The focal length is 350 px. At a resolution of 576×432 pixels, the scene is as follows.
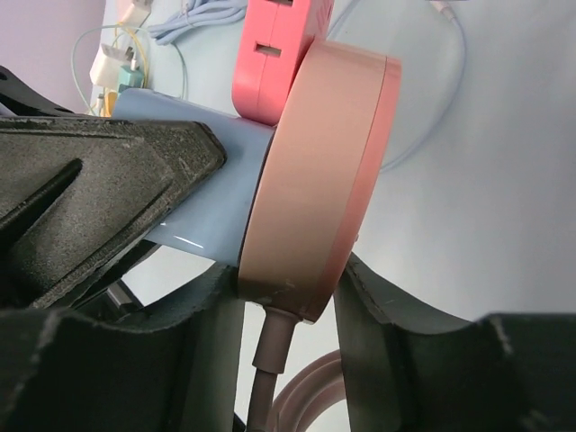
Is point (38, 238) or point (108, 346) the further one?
point (38, 238)

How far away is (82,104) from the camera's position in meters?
0.74

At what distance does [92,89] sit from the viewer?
0.74 m

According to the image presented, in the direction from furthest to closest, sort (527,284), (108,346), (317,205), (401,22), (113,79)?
(113,79) > (401,22) > (527,284) > (317,205) > (108,346)

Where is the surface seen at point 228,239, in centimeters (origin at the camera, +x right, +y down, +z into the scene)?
(-2.4, 1.3, 11.0)

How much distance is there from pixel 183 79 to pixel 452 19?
37.3 centimetres

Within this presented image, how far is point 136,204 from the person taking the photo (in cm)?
10.7

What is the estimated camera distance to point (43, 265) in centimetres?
10.8

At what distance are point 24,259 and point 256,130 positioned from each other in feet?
0.27

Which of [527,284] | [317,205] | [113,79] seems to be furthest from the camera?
[113,79]

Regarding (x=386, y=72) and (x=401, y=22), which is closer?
(x=386, y=72)

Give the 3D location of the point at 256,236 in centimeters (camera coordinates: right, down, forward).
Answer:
(-1.5, 1.2, 10.8)

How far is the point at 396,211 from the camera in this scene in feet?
0.96

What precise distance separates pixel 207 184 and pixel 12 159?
0.194 feet

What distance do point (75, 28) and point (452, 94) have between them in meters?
0.74

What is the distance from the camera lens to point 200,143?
0.352 feet

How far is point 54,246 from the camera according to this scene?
109 millimetres

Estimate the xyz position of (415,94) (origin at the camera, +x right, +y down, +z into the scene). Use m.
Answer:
(0.082, -0.078, 0.290)

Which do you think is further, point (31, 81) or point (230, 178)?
point (31, 81)

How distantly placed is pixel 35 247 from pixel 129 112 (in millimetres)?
51

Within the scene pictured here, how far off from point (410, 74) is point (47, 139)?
0.841 ft

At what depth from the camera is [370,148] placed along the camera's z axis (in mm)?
104

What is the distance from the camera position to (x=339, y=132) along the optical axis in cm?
10.4
